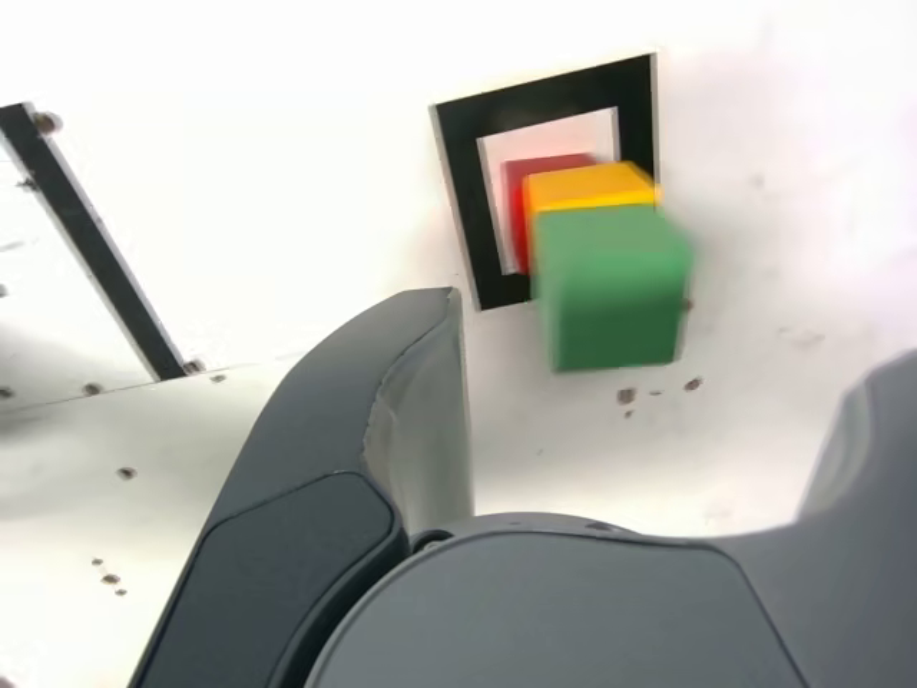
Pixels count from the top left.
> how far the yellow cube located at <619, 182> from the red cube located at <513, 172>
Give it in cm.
6.6 centimeters
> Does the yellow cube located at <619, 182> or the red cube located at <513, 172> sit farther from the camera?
the red cube
